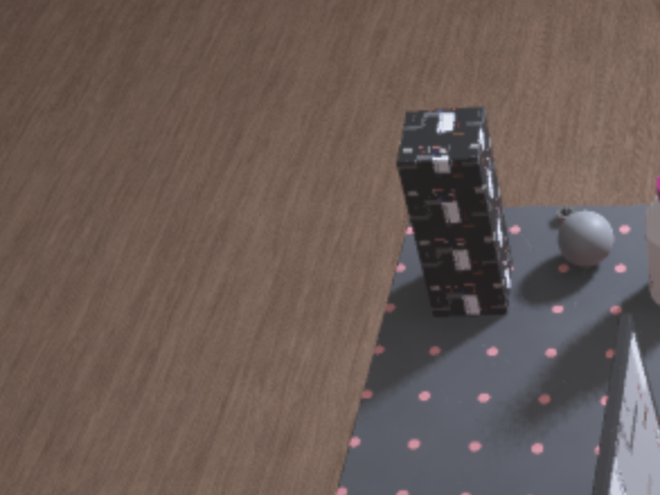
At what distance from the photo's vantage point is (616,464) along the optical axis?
0.820 m

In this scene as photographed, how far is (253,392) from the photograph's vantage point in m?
2.323

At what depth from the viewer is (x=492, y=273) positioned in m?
1.169

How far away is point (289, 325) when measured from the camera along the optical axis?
242.2 centimetres

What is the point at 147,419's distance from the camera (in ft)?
7.653
